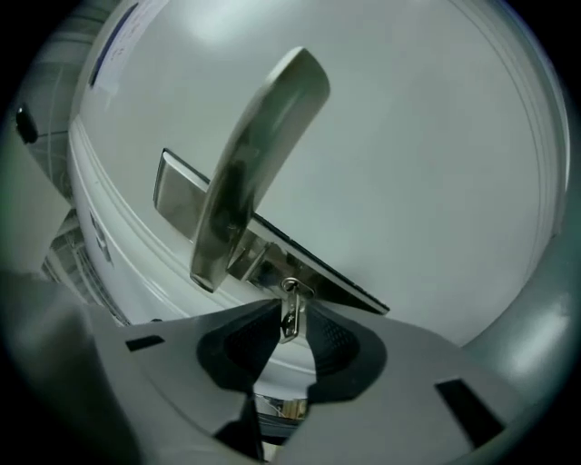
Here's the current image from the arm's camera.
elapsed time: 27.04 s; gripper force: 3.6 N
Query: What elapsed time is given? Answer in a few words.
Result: 27.04 s
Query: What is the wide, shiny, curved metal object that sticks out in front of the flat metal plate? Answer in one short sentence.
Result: It is a metal door lever handle.
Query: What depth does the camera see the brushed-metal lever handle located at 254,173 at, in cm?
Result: 4.3cm
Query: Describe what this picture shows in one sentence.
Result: A gripper with black fingertips holds a small metal item, apparently a key, at the lock below a lever handle on a pale door.
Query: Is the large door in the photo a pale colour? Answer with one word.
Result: Yes
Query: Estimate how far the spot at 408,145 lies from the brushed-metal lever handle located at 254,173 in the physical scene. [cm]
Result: 11.6cm
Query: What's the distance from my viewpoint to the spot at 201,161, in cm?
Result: 10.1cm
